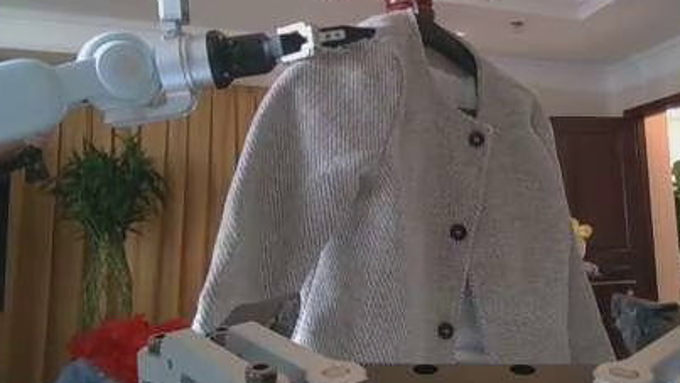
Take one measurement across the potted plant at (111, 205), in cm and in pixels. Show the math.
True size ~ 102.3 cm
Edge pixels: (99, 150), (133, 298)
Size in pixels = sqrt((133 - 99)**2 + (298 - 150)**2) = 152 px
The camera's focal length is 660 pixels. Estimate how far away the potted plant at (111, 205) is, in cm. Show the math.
Depth = focal length * true size / size in pixels = 660 * 102.3 / 152 = 444.2 cm
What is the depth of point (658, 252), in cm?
535.2
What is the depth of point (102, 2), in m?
3.987
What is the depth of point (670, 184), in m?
5.467
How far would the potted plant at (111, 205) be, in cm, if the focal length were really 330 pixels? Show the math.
Depth = focal length * true size / size in pixels = 330 * 102.3 / 152 = 222.1 cm
